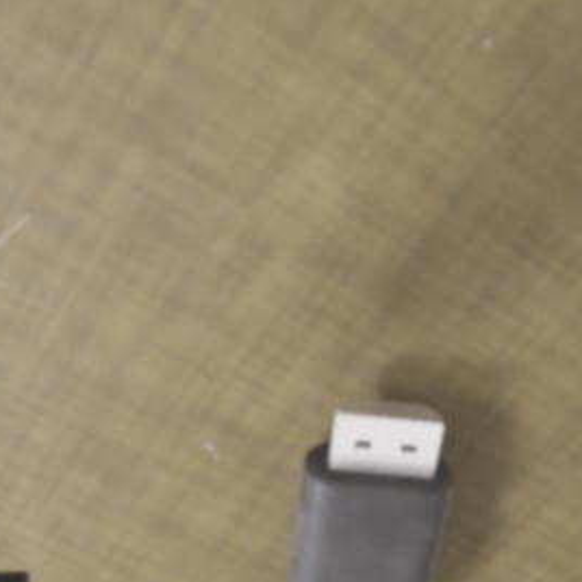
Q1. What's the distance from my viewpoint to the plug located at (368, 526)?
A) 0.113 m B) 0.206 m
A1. A)

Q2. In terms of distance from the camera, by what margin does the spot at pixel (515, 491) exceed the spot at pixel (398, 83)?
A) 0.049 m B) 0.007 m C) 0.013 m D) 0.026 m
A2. D)

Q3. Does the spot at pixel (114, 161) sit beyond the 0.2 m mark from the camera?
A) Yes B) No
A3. B)

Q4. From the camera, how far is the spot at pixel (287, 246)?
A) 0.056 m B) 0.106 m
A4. B)

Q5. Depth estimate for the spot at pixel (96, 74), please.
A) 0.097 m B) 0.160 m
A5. A)

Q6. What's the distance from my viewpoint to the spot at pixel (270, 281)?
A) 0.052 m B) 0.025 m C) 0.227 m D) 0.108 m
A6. D)

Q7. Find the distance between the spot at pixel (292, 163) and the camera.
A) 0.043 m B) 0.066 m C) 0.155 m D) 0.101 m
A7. D)

